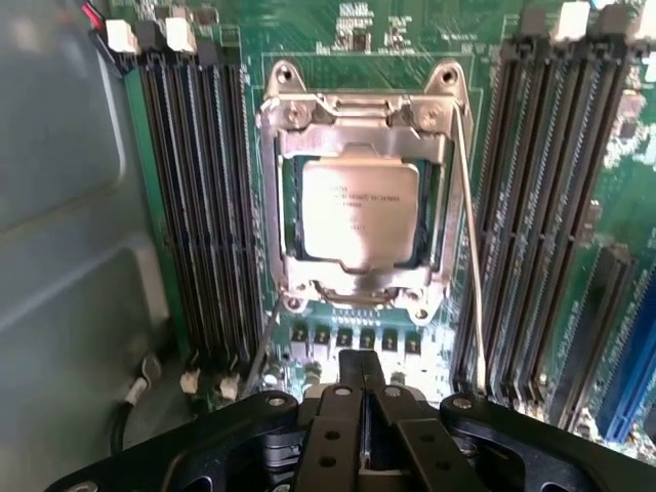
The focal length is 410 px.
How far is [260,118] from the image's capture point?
148 millimetres

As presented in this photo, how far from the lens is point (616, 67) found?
0.12 metres

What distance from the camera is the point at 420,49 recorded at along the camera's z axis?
0.437 ft

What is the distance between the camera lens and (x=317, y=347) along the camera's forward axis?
18.6cm

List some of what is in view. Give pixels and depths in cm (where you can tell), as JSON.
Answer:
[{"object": "cpu", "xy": [357, 210], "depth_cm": 15.3}, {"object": "thin wire lever", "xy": [472, 240]}]

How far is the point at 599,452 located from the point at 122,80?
0.601 feet

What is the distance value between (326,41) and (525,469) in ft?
0.45

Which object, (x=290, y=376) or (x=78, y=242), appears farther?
(x=290, y=376)

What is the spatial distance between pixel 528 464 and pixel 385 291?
0.299 feet

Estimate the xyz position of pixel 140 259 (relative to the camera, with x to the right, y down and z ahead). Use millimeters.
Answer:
(-84, 4, 180)

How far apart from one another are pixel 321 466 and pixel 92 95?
144mm

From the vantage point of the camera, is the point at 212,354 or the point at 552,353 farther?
the point at 212,354

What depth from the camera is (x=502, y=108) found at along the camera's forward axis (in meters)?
0.13

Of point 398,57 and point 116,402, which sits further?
point 116,402

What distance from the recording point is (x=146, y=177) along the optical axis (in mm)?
168

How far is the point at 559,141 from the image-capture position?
0.14 meters

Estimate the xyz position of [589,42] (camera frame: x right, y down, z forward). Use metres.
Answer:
(0.074, -0.059, 0.113)

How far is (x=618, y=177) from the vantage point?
141mm
